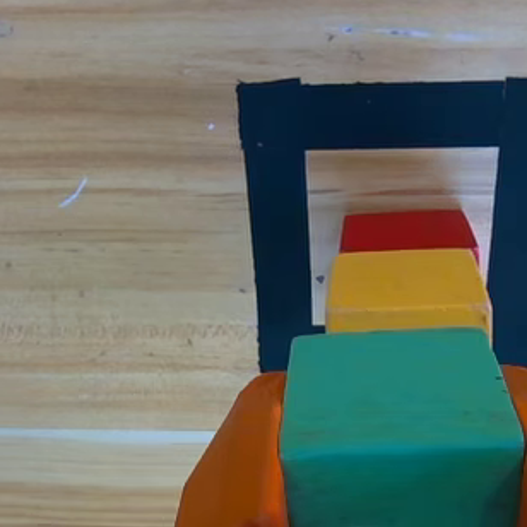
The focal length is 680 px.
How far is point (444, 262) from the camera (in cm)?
17.7
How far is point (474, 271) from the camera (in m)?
0.17
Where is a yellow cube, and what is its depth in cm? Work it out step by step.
Position in the image: (396, 288)
Edge pixels: (330, 288), (487, 292)
Size in pixels = √((487 − 330)² + (292 − 288)²) = 157 px
True size ≈ 3.8 cm
Depth = focal length × true size ÷ size in pixels = 680 × 3.8 ÷ 157 = 16.5 cm
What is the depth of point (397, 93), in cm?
20.8
